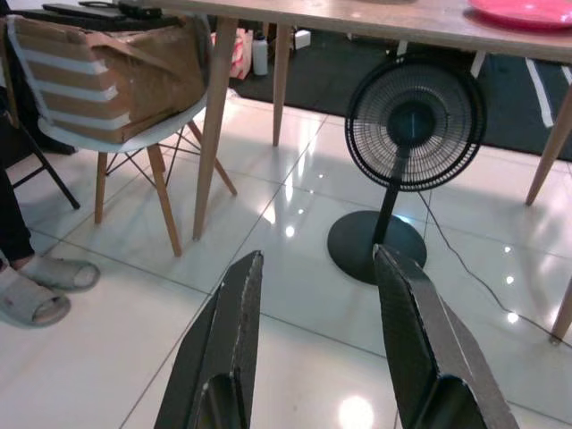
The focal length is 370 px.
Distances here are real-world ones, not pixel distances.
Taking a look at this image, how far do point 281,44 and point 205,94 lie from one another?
39.9cm

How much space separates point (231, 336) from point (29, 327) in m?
1.145

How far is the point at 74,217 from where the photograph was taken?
1.250 metres

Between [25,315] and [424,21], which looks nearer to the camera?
[424,21]

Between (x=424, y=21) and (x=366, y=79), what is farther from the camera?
(x=366, y=79)

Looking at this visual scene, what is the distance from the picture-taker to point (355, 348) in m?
0.951

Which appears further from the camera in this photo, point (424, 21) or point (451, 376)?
point (424, 21)

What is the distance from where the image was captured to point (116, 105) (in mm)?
825

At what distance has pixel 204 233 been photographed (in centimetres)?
124.1

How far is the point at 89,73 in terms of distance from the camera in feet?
2.571

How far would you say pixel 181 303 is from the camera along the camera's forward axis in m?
1.039

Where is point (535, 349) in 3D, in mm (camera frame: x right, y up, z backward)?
(659, -365, -959)

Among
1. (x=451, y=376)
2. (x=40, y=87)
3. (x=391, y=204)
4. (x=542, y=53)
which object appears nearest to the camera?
(x=451, y=376)

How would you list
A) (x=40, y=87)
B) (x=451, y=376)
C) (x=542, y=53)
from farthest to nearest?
(x=40, y=87), (x=542, y=53), (x=451, y=376)

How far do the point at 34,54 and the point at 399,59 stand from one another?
82.4 centimetres

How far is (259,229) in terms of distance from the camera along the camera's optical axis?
1.269 metres

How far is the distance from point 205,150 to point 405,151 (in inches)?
21.22

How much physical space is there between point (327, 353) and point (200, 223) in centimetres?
56.6

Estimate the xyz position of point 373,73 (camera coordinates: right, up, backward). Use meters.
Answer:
(0.202, 0.329, -0.859)

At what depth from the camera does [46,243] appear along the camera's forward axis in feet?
3.822

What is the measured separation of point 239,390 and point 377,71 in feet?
2.922

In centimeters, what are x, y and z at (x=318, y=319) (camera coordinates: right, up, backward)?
(8.6, -29.8, -101.6)

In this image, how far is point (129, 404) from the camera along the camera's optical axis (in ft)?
2.739
